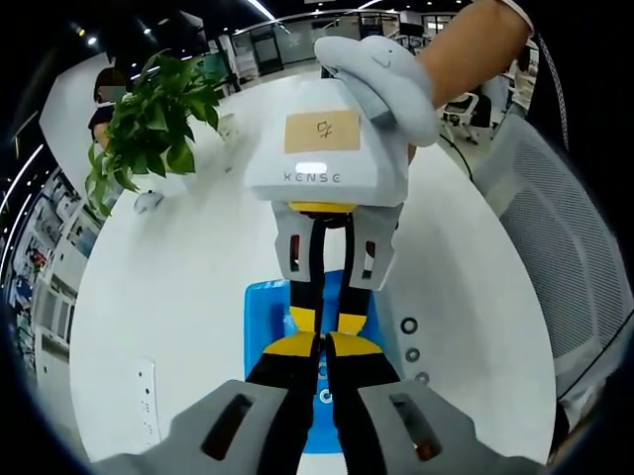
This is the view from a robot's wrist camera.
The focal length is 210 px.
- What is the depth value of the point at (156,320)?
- 24.4 cm
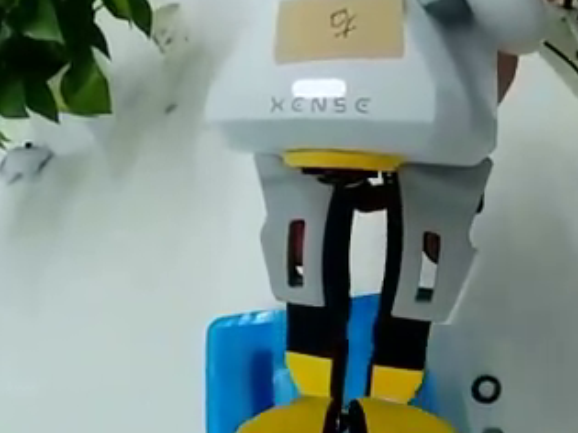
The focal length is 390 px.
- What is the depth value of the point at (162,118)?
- 48.2 cm
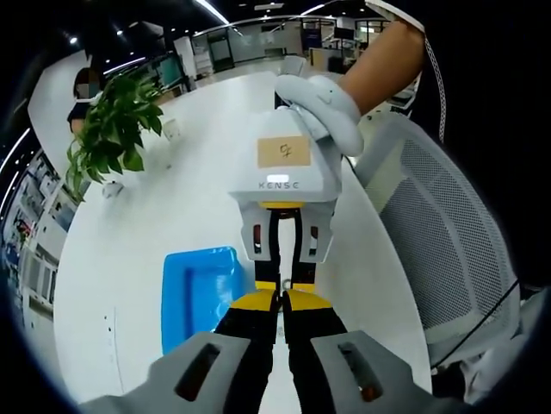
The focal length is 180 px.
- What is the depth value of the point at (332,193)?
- 9.2 cm
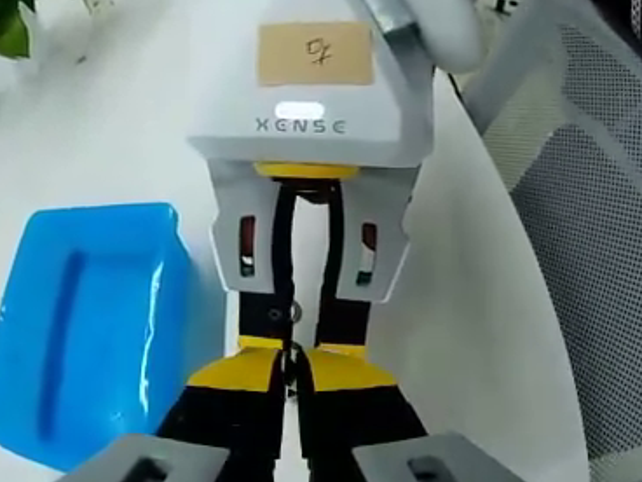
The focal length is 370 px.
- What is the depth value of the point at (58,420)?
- 18.0 cm
